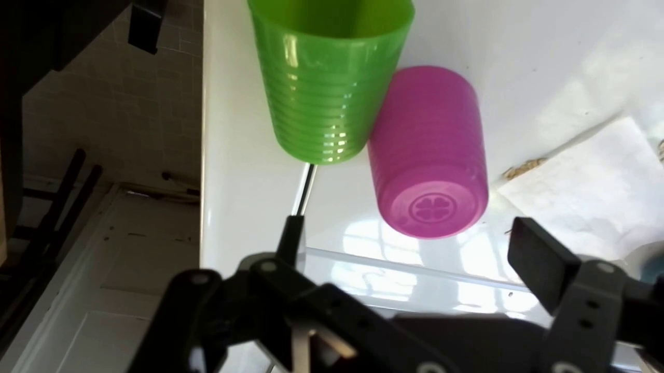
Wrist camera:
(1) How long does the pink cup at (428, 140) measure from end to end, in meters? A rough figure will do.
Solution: 0.10 m end to end.
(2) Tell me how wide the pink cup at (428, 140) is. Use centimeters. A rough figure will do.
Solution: Roughly 6 cm.
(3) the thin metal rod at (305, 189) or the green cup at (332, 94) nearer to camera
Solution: The green cup sits closer.
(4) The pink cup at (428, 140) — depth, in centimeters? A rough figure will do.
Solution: It's 20 cm away.
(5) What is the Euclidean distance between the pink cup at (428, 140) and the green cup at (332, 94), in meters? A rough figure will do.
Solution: About 0.06 m apart.
